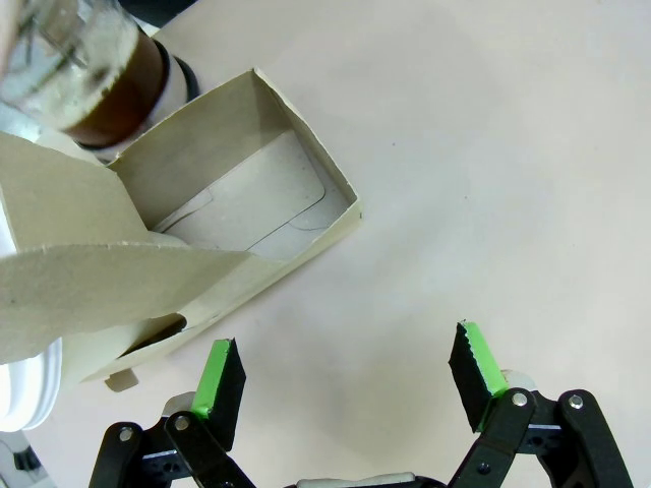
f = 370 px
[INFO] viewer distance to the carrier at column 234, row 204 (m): 0.251
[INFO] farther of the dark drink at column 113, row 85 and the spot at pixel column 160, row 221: spot at pixel column 160, row 221
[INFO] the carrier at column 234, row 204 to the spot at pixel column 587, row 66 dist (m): 0.302
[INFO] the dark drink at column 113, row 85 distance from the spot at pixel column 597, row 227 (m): 0.321
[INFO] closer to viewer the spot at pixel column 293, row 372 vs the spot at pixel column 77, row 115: spot at pixel column 77, row 115
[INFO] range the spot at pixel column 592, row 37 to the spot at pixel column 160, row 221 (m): 0.389
